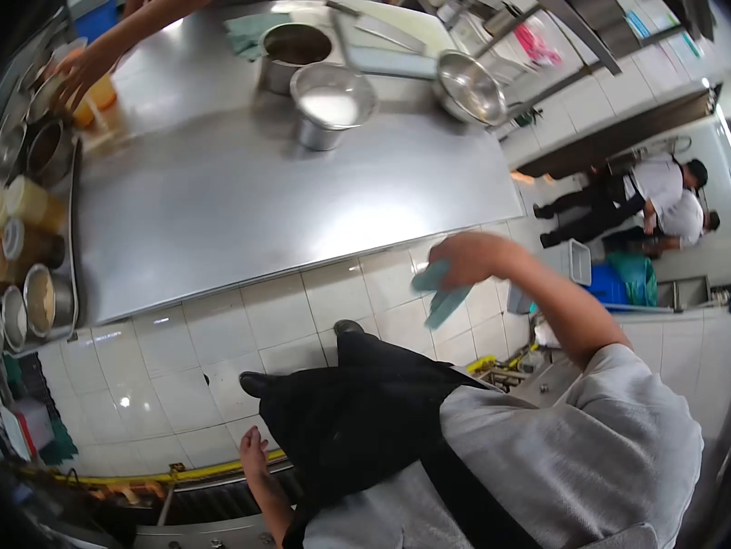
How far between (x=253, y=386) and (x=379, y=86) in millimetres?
1136

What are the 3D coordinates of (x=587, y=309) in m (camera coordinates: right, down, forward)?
(0.307, 0.050, 0.297)

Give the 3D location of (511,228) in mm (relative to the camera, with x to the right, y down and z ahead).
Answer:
(1058, -333, 1829)

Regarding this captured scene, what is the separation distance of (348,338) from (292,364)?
471 mm

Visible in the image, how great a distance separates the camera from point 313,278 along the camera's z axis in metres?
1.304

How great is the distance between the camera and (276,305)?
1211 mm

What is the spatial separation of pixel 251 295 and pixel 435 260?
0.957 m

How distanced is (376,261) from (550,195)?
1.864 metres

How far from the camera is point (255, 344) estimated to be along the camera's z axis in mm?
1150

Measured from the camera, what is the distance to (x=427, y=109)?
0.677 metres

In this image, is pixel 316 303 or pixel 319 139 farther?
pixel 316 303

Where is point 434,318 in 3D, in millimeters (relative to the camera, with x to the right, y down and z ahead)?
(122, 78, 483)

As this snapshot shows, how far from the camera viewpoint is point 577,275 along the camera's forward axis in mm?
1481

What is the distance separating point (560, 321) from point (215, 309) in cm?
123.6

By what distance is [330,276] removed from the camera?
1335 mm

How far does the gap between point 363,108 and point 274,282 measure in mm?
936

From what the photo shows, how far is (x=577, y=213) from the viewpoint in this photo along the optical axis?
68.77 inches

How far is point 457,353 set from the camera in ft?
5.149

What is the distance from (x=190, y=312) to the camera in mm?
1057
